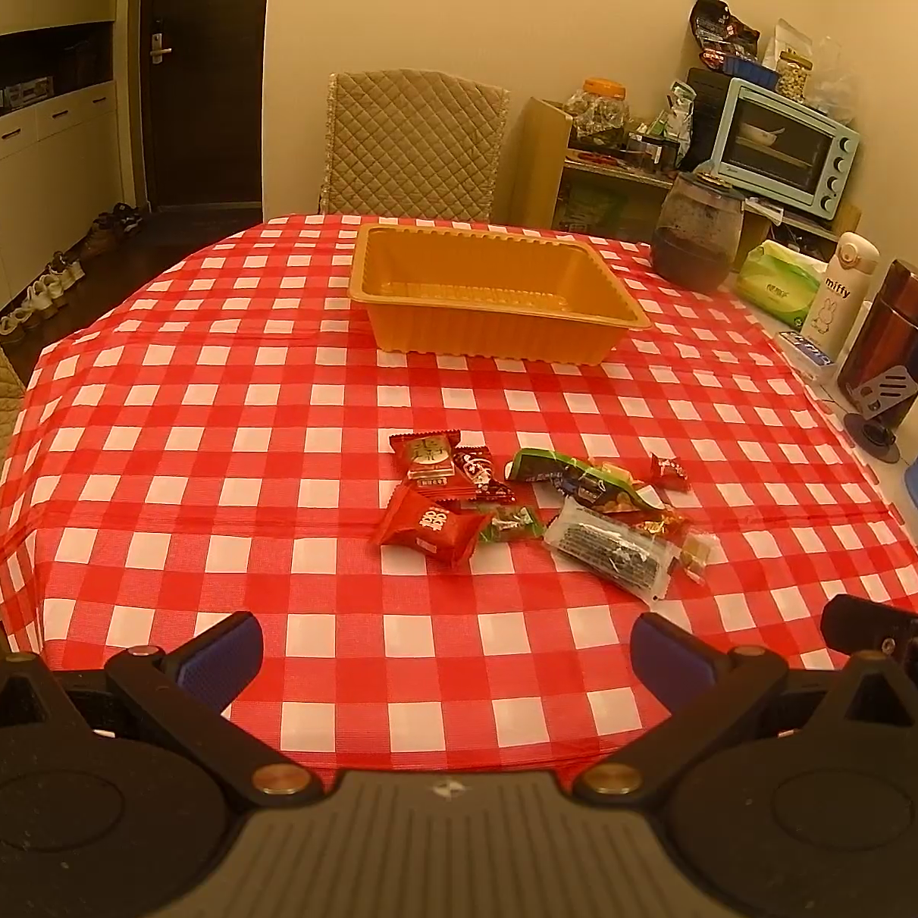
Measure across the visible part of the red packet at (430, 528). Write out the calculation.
True size ≈ 6.1 cm
Opposite edges: (386, 510), (473, 547)
Apparent size = √((473 - 386)² + (547 - 510)²) = 95 px
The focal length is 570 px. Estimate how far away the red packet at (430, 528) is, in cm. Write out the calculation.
Distance = focal length × true size / apparent size = 570 × 6.1 / 95 = 36.6 cm
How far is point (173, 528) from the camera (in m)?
0.347
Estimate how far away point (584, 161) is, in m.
1.130
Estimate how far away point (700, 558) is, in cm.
36.7
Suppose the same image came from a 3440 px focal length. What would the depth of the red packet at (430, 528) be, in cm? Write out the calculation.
Distance = focal length × true size / apparent size = 3440 × 6.1 / 95 = 220.9 cm
